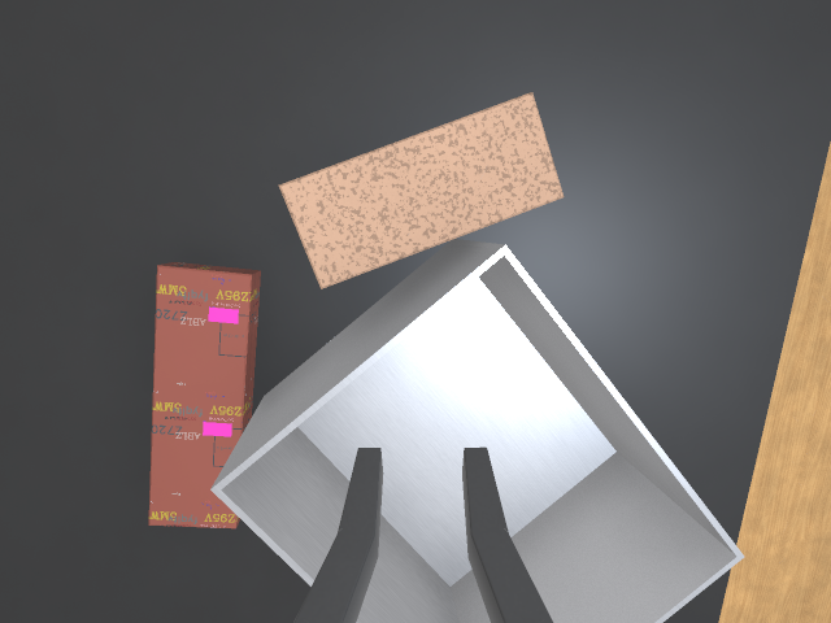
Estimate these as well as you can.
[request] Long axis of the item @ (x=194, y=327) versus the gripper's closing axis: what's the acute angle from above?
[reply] about 83 degrees
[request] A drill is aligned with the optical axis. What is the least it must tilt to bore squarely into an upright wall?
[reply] about 79 degrees
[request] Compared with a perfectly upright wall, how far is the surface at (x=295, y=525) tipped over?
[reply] about 0 degrees
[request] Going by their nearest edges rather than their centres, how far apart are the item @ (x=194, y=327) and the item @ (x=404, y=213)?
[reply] about 3 cm
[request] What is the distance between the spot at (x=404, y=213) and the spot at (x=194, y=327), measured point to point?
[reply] about 11 cm
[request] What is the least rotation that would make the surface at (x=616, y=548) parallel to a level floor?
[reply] about 90 degrees
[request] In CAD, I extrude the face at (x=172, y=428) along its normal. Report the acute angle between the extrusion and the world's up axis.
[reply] about 0 degrees
